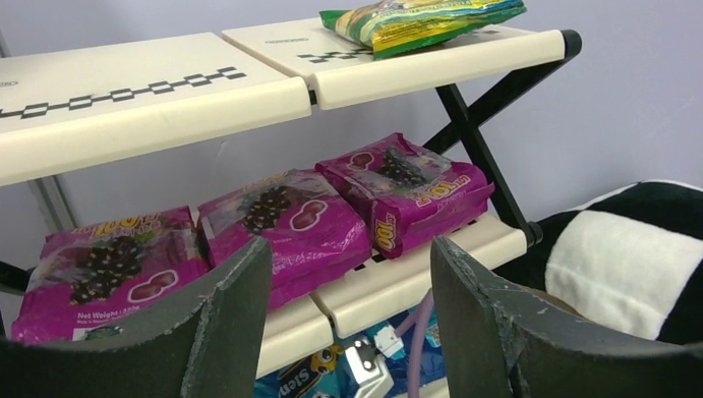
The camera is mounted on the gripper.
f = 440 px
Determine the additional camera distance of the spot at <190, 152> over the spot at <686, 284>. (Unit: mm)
Around 113 mm.

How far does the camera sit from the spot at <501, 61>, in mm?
Around 330 mm.

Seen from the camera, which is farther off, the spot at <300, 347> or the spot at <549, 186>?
The spot at <549, 186>.

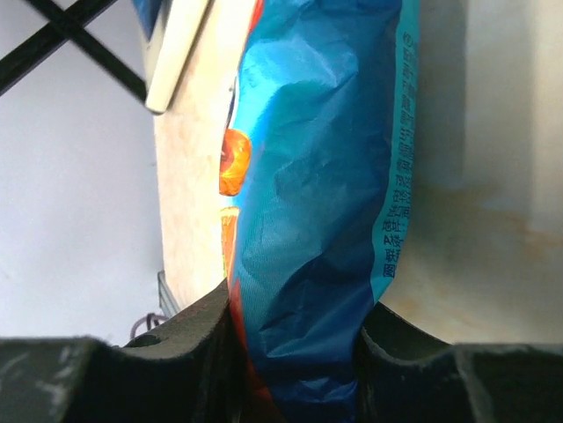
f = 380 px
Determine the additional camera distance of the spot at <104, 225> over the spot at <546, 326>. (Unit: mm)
Around 582 mm.

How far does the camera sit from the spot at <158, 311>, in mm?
Around 765 mm.

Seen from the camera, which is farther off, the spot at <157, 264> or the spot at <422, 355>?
The spot at <157, 264>.

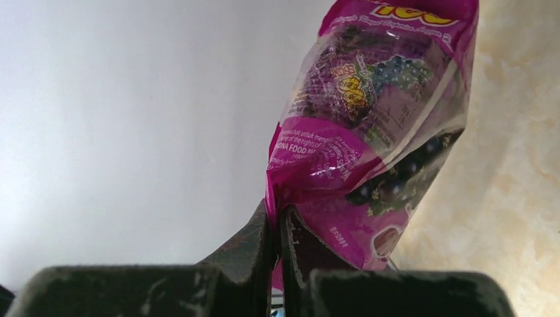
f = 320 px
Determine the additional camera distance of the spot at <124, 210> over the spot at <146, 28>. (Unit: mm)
Around 101 mm.

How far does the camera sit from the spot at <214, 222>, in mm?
Around 577 mm.

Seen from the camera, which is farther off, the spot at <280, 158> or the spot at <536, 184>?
The spot at <536, 184>.

